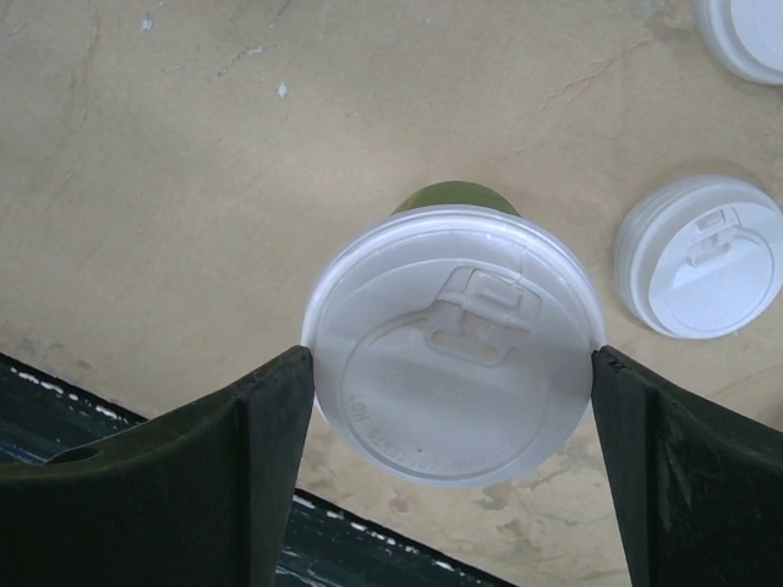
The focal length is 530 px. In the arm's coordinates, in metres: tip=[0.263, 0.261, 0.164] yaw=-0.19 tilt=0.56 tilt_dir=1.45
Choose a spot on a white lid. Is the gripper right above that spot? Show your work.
White lid: at (453, 336)
Where the gripper would land: (451, 356)
Error right in the image: about 0.001 m
Error up in the image: about 0.007 m
Image right, in the arm's axes = (cos(yaw), sin(yaw)) = (cos(-0.19), sin(-0.19)) = (0.982, -0.189)
Image up, in the arm's axes = (-sin(yaw), cos(yaw)) = (0.189, 0.982)
Move = error right * image right + error up * image up = 0.001 * (0.982, -0.189) + 0.007 * (0.189, 0.982) = (0.002, 0.007) m
New position = tip + move = (0.263, 0.261) + (0.002, 0.007) = (0.265, 0.268) m
Length of the move = sqrt(0.002^2 + 0.007^2) = 0.007 m
Lined up (within 0.02 m)? 0.007 < 0.02, so yes
